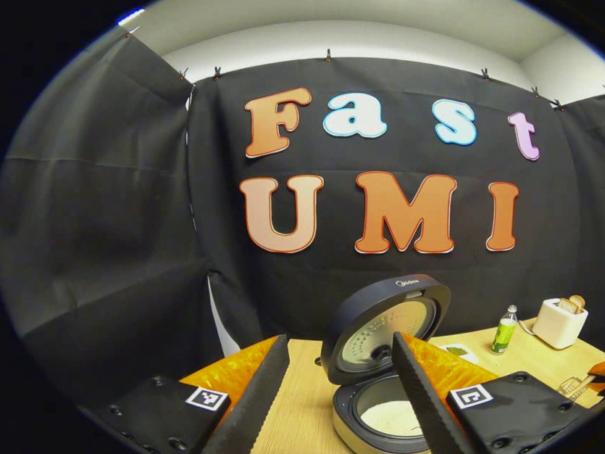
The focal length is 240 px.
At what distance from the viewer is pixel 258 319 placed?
1.03 m

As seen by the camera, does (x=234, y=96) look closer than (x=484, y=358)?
No

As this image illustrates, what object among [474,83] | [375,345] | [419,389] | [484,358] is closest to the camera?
[419,389]

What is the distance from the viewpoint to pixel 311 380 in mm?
553

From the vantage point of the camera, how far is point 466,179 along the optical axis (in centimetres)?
69.0

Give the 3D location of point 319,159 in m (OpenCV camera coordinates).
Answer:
(0.057, -0.279, 0.806)

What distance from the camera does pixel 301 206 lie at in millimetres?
834

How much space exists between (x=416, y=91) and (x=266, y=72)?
663 millimetres

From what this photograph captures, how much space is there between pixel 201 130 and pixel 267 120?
32.7 cm

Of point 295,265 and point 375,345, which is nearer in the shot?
point 375,345

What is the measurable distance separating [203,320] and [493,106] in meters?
1.68

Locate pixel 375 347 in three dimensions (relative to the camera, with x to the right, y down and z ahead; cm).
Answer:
(12.1, 24.0, 33.9)

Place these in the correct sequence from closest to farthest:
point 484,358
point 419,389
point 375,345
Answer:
1. point 419,389
2. point 375,345
3. point 484,358

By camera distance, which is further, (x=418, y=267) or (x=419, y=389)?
(x=418, y=267)

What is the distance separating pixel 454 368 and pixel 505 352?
809 millimetres

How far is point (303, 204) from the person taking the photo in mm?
832

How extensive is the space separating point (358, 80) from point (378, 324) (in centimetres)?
97.3

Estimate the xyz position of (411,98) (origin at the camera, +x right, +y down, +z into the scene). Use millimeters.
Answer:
(407, -596, 718)

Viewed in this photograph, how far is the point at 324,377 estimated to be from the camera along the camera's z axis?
56.4 centimetres

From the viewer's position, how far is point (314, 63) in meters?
0.79

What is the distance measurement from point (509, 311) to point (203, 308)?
116.9cm

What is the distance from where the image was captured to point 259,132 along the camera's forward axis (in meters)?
0.85

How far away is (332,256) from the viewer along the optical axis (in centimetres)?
82.6
